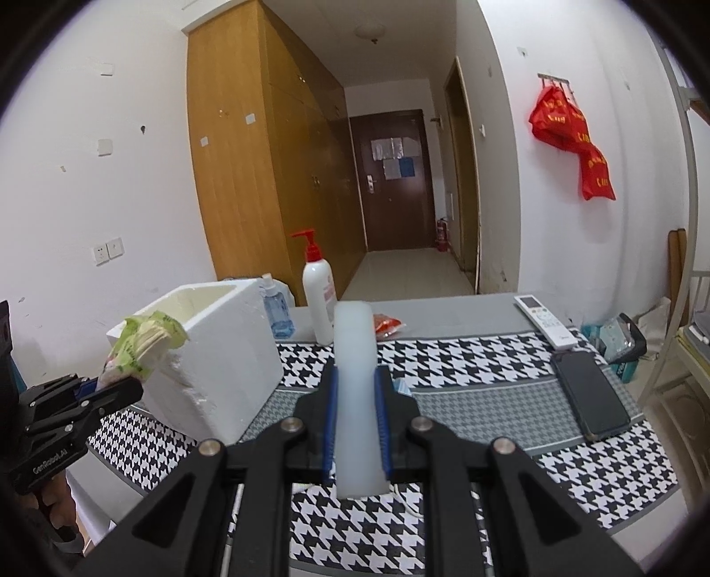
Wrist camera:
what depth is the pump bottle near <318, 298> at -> approx. 0.443 m
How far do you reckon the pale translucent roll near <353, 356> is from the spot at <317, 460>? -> approx. 0.067 m
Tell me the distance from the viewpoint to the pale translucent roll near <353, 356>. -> approx. 0.132 m
